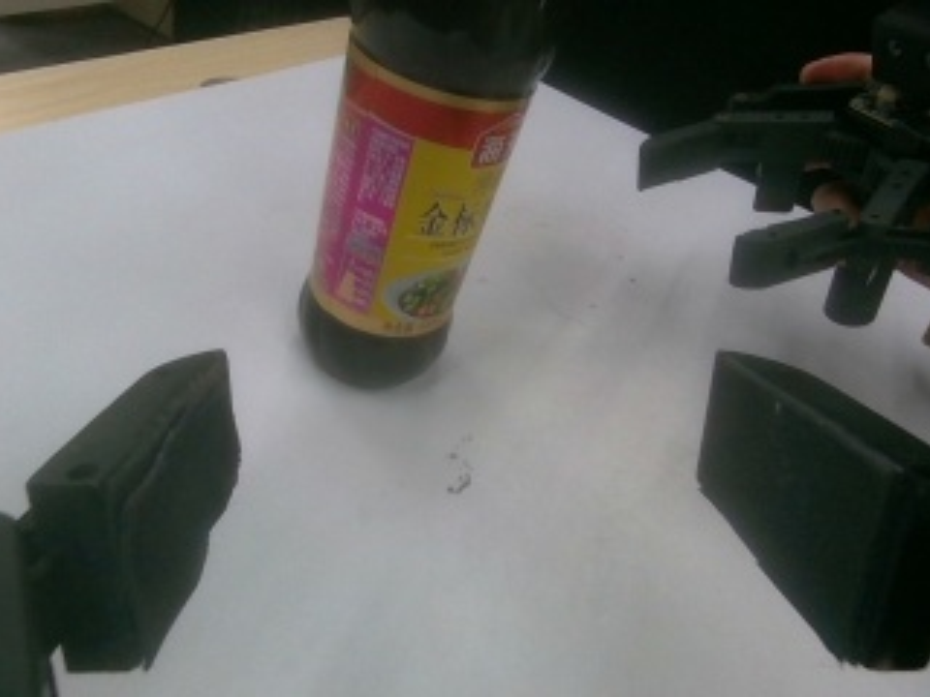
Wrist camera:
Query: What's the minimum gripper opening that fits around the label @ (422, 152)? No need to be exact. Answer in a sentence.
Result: It's about 2 inches across.
